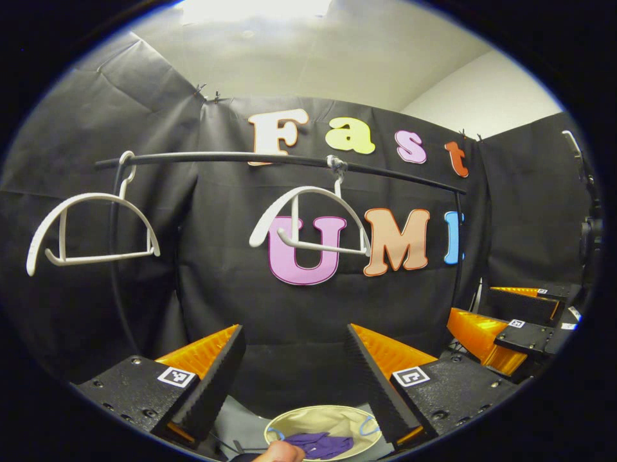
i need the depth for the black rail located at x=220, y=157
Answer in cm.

around 27 cm

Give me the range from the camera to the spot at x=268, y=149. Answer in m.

around 0.74 m

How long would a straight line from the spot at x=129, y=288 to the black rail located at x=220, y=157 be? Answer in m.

around 0.46 m

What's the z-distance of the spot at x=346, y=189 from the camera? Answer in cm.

around 74 cm

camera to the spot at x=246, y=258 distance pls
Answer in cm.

around 68 cm

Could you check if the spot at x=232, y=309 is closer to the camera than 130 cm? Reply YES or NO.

YES

